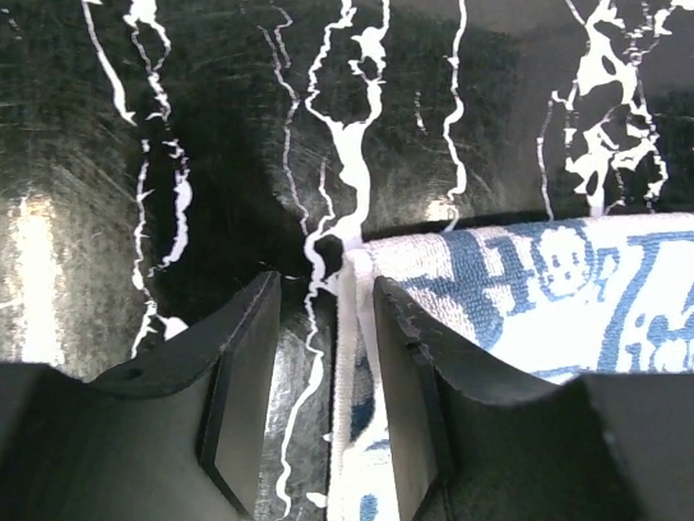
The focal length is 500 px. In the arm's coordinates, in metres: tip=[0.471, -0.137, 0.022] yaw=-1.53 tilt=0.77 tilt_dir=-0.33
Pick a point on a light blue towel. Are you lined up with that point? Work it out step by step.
Light blue towel: at (606, 294)
Going straight down, the gripper lands at: (315, 281)
Offset right in the picture ~ 0.107 m
Offset up in the picture ~ -0.009 m
Picture right, in the arm's axes = (cos(yaw), sin(yaw)) = (cos(-1.53), sin(-1.53)) = (0.041, -0.999)
Picture up, in the arm's axes = (-sin(yaw), cos(yaw)) = (0.999, 0.041)
Move = offset right * picture right + offset up * picture up = 0.107 * (0.041, -0.999) + (-0.009) * (0.999, 0.041) = (-0.005, -0.107) m
Goal = tip + move = (0.471, -0.137) + (-0.005, -0.107) = (0.466, -0.244) m
Length of the move = sqrt((-0.005)**2 + (-0.107)**2) = 0.107 m
Lined up (within 0.02 m)? 0.107 >= 0.02, so no
